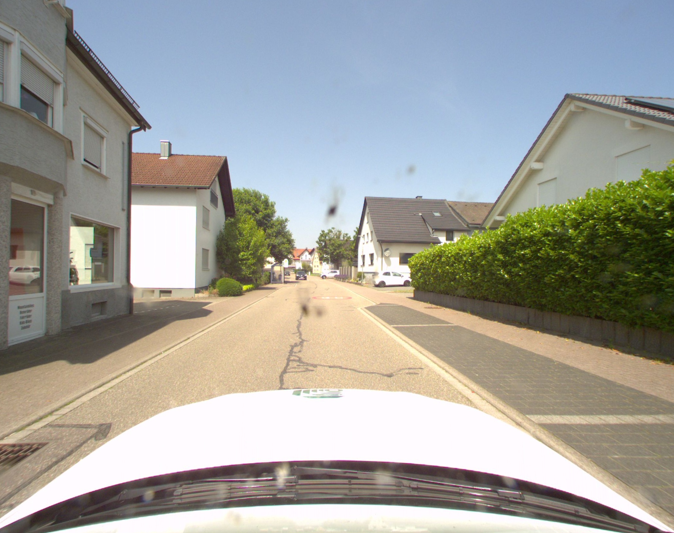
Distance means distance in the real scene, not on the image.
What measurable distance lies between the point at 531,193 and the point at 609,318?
11187 millimetres

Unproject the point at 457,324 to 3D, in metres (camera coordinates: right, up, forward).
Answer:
(3.32, -1.61, 9.02)

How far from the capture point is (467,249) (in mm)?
11208

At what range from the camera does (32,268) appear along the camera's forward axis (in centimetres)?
621

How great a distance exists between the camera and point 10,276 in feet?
17.1

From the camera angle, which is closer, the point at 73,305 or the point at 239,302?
the point at 73,305

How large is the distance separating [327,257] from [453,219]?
35.4 m

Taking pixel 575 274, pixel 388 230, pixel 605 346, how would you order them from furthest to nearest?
pixel 388 230 > pixel 575 274 > pixel 605 346

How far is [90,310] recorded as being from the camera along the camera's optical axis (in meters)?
7.95

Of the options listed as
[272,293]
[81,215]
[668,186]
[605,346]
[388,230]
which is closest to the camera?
[668,186]

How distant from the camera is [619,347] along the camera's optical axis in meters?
6.44

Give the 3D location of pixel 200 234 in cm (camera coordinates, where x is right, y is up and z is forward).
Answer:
(-861, 196, 1891)

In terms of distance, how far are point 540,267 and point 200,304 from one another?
13011mm

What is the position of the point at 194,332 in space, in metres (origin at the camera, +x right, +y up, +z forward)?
(-3.68, -1.66, 7.67)

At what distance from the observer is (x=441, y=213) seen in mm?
35607

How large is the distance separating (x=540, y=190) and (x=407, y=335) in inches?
488

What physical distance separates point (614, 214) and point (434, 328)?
421cm

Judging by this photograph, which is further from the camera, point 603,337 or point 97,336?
point 603,337

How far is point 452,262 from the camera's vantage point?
1219 cm

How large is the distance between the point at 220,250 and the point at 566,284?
68.9ft

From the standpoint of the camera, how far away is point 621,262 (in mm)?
6082

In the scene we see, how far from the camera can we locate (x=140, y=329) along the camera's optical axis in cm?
745

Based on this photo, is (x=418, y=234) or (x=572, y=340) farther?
(x=418, y=234)
